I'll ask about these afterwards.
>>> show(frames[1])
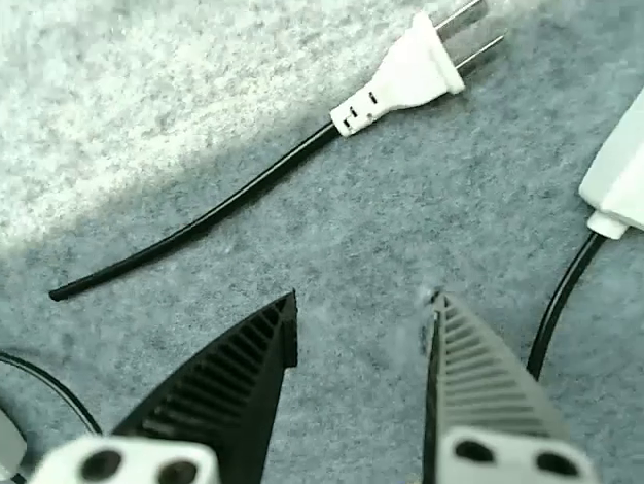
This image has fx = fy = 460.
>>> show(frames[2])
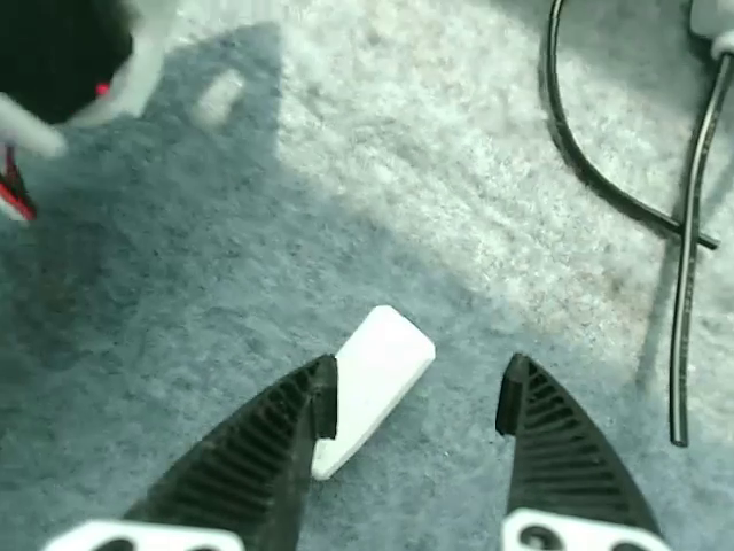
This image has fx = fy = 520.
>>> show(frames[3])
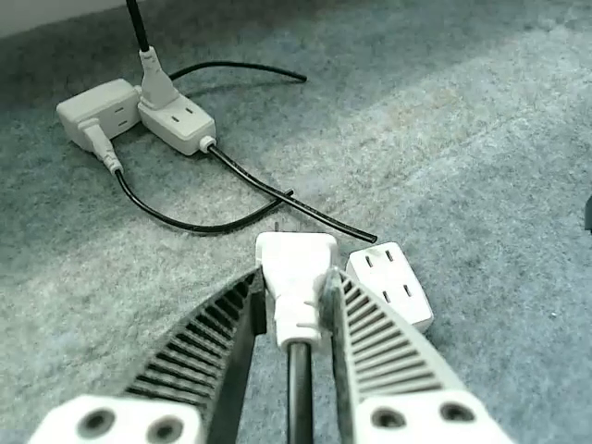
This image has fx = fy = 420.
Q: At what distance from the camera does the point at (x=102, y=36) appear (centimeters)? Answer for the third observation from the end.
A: Looking through the camera, the point at (x=102, y=36) is about 14.2cm away.
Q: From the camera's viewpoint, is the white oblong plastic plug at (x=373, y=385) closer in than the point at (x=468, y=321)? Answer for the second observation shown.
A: Yep.
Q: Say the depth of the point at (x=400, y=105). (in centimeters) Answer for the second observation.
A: From where the picture was taken, the point at (x=400, y=105) is about 16.8cm away.
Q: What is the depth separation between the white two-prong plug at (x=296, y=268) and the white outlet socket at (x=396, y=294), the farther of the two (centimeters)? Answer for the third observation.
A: Behind the white two-prong plug at (x=296, y=268), at a greater camera distance, sits the white outlet socket at (x=396, y=294), by 8.6cm.
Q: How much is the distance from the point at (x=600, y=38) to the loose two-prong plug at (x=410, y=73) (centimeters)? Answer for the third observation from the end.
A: Straight-line distance, the point at (x=600, y=38) to the loose two-prong plug at (x=410, y=73): 5.7cm.
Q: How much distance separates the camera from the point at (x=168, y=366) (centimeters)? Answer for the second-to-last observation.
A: The z-distance from the camera to the point at (x=168, y=366) is 15.9cm.
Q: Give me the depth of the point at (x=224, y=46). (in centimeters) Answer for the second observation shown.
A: Measured from the camera, the point at (x=224, y=46) is 16.4cm away.
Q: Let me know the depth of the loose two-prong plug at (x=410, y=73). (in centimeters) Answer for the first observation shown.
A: The loose two-prong plug at (x=410, y=73) has a depth from the camera of 14.2cm.
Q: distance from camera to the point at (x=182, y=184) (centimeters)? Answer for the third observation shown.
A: Looking through the camera, the point at (x=182, y=184) is about 26.6cm away.
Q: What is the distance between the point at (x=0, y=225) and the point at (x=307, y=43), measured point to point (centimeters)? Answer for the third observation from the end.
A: Going straight from the point at (x=0, y=225) to the point at (x=307, y=43) covers 12.9cm.
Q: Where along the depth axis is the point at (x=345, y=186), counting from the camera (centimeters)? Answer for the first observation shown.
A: The point at (x=345, y=186) lies at roughly 16.3cm from the camera.
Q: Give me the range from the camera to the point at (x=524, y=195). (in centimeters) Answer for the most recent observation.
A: The distance between the lens and the point at (x=524, y=195) is 28.6cm.
